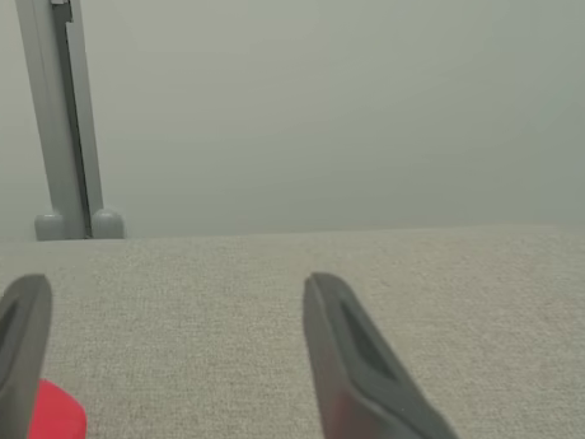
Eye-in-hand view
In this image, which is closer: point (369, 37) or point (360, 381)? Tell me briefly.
It looks like point (360, 381) is nearer.
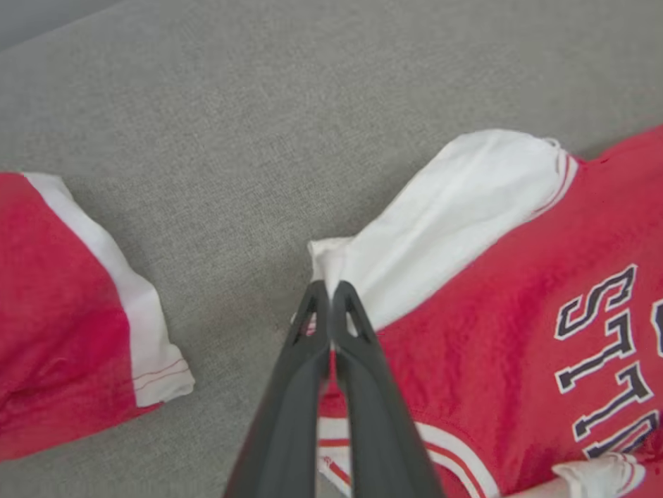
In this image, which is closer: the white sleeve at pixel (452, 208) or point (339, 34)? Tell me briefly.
It looks like the white sleeve at pixel (452, 208) is nearer.
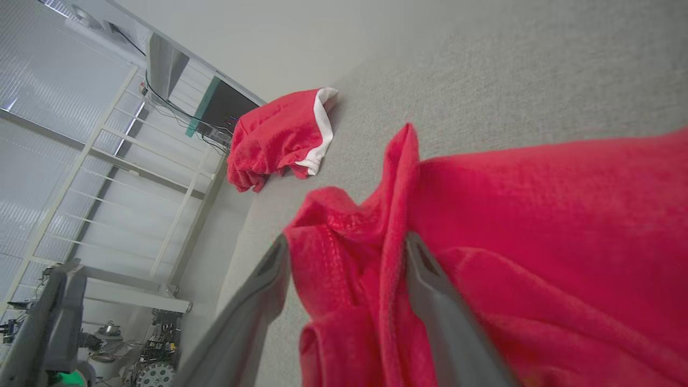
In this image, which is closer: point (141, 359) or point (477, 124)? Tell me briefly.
It looks like point (477, 124) is nearer.
